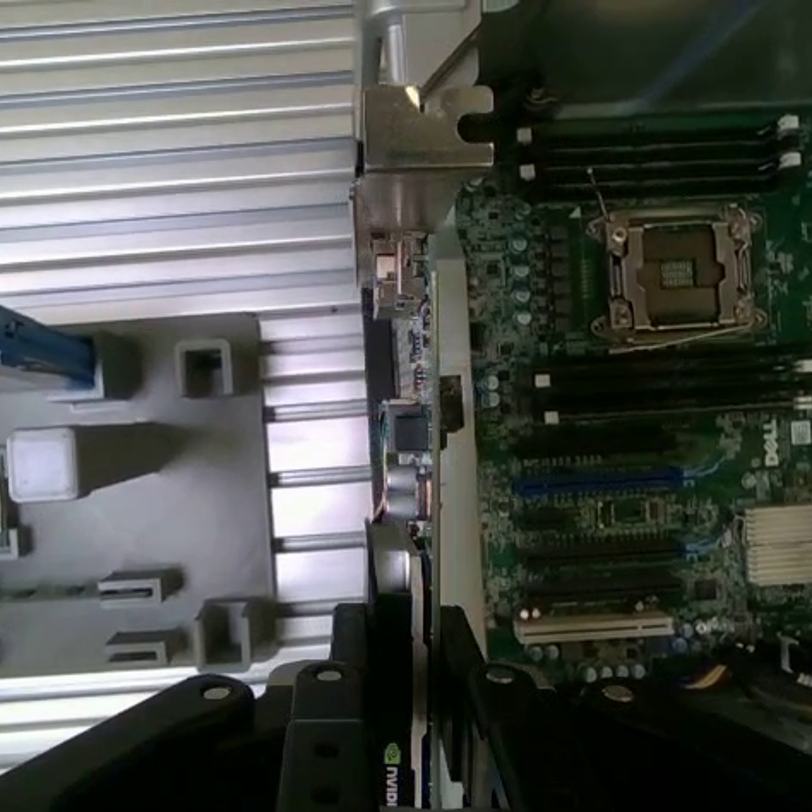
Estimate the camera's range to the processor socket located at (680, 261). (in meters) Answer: 0.382 m, roughly.
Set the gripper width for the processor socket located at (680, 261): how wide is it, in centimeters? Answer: Approximately 8.2 cm.
